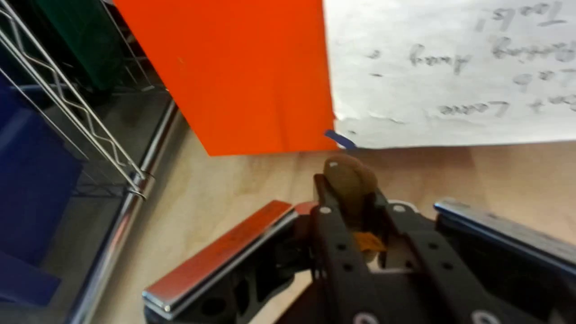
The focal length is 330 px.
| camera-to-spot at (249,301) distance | 10.0 cm |
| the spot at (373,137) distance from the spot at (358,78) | 7.2 cm |
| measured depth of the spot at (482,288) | 7.8 cm |
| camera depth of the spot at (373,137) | 32.1 cm |
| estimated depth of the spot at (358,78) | 27.0 cm |
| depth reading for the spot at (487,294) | 7.6 cm |
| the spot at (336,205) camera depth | 13.2 cm |
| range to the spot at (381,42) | 24.2 cm |
